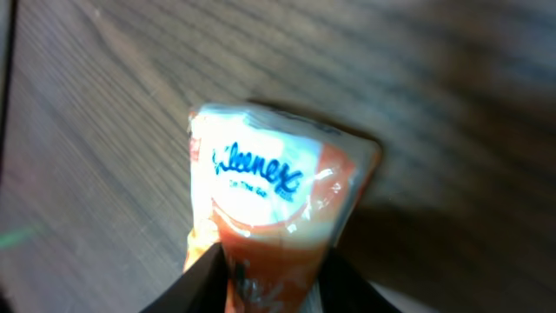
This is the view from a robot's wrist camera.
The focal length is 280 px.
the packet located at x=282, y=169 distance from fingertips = 3.7 centimetres
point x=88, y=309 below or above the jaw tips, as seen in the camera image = below
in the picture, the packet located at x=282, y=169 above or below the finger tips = above
